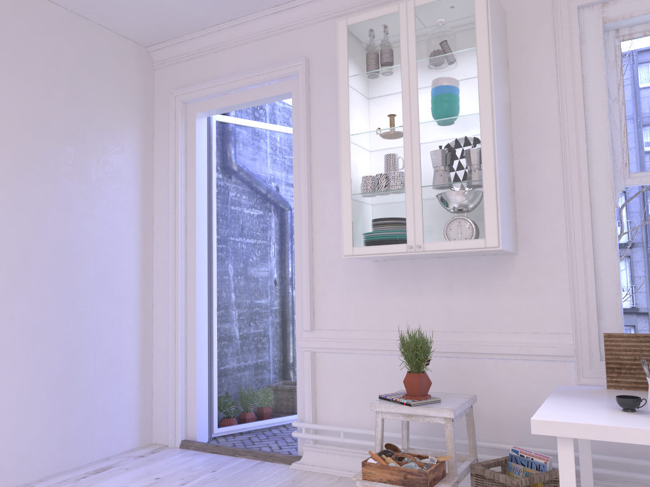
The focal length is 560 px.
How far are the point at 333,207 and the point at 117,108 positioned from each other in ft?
5.77

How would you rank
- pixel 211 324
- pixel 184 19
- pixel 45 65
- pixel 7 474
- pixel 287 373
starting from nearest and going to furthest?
1. pixel 7 474
2. pixel 45 65
3. pixel 184 19
4. pixel 211 324
5. pixel 287 373

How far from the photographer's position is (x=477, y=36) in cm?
269

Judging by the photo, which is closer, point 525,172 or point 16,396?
point 525,172

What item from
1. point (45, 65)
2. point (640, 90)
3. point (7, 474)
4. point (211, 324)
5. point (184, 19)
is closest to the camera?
point (640, 90)

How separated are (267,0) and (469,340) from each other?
2444mm

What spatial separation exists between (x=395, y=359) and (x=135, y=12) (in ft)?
9.16

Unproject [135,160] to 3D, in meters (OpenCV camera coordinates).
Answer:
(-1.38, -0.60, 4.09)

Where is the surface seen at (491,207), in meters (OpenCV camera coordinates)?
(0.77, -0.17, 2.61)

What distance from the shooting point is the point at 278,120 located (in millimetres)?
5416

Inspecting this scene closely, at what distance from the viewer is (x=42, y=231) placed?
3.41 meters

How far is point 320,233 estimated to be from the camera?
11.5 ft

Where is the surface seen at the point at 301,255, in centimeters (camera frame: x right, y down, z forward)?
(-15, 8, 361)

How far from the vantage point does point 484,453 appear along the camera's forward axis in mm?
2933

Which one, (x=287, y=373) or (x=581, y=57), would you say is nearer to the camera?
(x=581, y=57)

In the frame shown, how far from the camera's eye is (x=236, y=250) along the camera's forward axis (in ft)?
14.2

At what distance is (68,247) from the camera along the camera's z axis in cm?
356

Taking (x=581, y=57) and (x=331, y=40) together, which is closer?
(x=581, y=57)

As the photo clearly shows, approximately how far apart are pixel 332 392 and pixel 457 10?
7.27 ft

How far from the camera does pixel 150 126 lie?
423 centimetres

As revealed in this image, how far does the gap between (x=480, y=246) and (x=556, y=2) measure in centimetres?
136

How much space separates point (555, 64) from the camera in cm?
289

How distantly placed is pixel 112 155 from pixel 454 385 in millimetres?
2722
